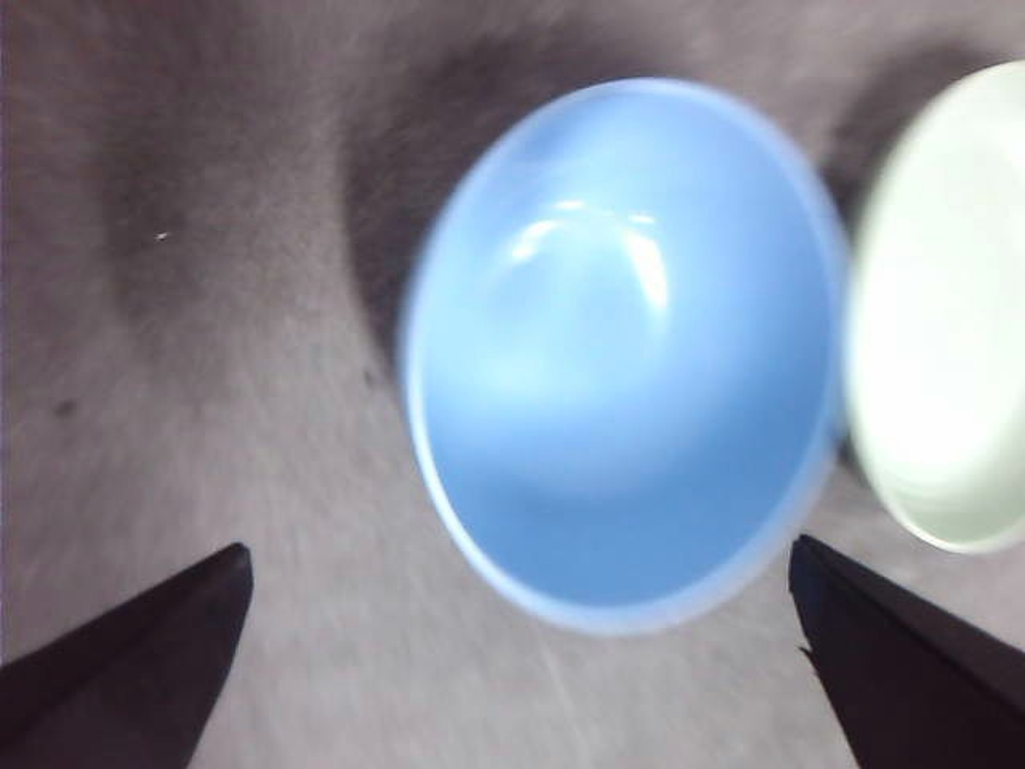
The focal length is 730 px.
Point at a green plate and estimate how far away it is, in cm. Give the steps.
Position in the image: (937, 287)
Edge pixels: (936, 98), (936, 543)
Span in pixels = 543 - 98 = 445 px
Actual span ≈ 17.3 cm
Depth = focal length × actual span / span in pixels = 730 × 17.3 / 445 = 28.4 cm
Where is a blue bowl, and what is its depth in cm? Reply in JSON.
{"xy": [620, 345], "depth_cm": 24.2}
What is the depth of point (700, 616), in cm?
28.2
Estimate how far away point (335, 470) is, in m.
0.210
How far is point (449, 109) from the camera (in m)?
0.212
